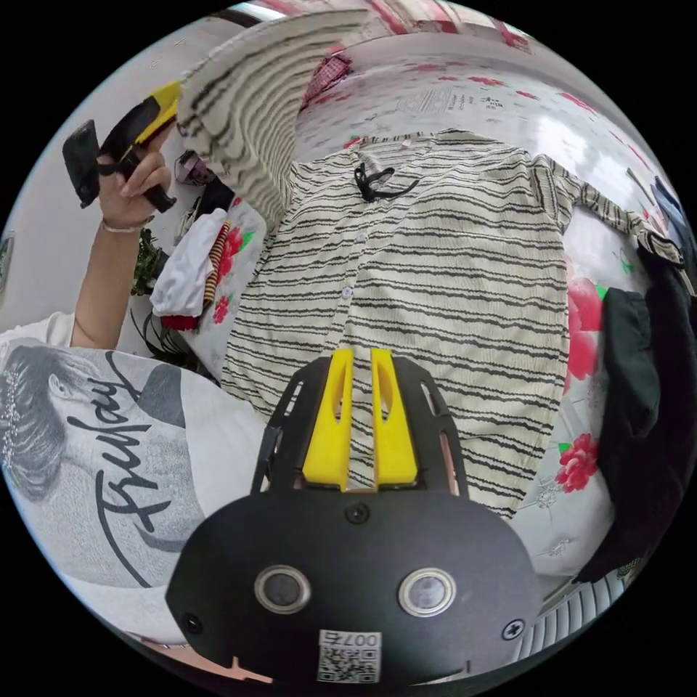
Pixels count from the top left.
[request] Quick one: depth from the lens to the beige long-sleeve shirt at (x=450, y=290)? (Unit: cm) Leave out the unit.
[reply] 26.2
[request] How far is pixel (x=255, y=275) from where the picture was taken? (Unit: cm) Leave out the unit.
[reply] 46.6
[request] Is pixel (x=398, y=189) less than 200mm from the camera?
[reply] No
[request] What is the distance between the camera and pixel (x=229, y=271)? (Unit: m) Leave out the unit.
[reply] 0.546
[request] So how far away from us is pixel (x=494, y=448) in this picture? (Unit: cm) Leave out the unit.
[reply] 21.3
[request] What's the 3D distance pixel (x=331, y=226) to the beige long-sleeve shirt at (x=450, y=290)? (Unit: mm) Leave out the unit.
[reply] 268
